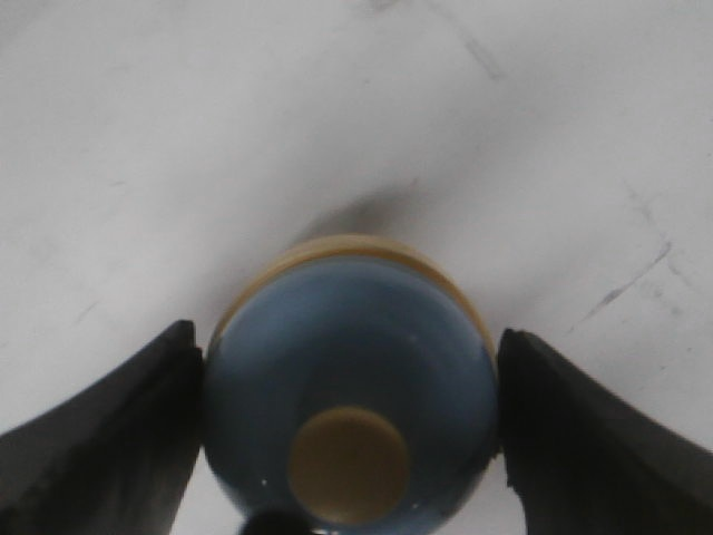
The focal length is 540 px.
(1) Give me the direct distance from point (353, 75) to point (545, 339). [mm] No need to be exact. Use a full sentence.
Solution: The distance separating point (353, 75) and point (545, 339) is roughly 105 mm.
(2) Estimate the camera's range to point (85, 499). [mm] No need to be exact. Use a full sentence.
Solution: In camera coordinates, point (85, 499) has a depth of 73 mm.
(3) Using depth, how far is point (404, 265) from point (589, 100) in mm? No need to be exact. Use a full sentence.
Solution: A straight line from point (404, 265) to point (589, 100) would be 107 mm long.
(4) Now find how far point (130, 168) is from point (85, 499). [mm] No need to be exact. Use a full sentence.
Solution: The real-world distance between point (85, 499) and point (130, 168) is approximately 122 mm.
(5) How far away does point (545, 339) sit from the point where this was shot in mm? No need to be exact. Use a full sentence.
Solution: From where the picture was taken, point (545, 339) is about 177 mm away.
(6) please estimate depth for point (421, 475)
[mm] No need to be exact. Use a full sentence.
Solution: Measured from the camera, point (421, 475) is 95 mm away.
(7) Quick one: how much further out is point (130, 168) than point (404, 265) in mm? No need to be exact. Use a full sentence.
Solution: The distance from the camera to point (130, 168) minus the distance to point (404, 265) comes out to 64 mm.
